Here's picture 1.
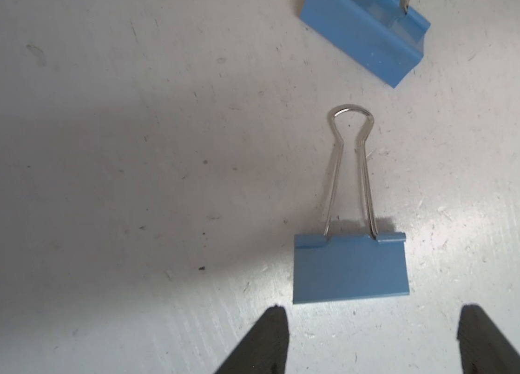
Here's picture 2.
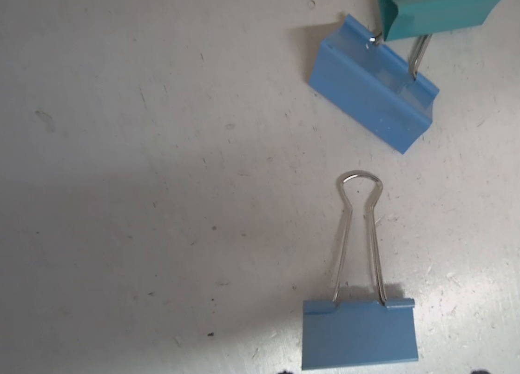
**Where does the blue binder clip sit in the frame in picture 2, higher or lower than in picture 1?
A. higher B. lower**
B

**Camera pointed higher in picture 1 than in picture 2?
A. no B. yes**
A

